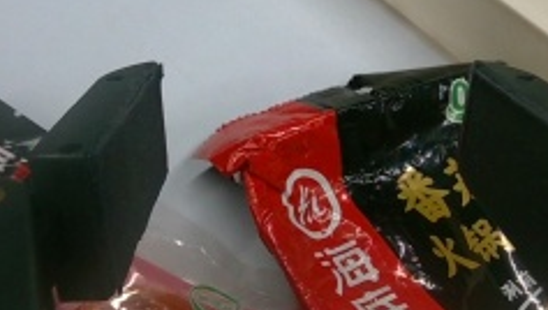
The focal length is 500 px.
### Using depth, how far is point (264, 133) from point (190, 70)?
approximately 7.1 centimetres

### which is nearer, point (401, 1) or point (176, 160)
point (176, 160)

### How far does the camera sit from point (190, 70)?
approximately 23.2 centimetres

### Calculate the distance from point (176, 160) to point (401, 1).
approximately 14.9 centimetres

### Along the viewing direction, how far away is point (42, 28)?
approximately 22.9 centimetres

### 12 centimetres — is point (350, 156) closer than that to the camera?
no

### Range to point (237, 137)?
approximately 18.0 centimetres

### Point (237, 137) and point (42, 28): distance?
approximately 11.7 centimetres

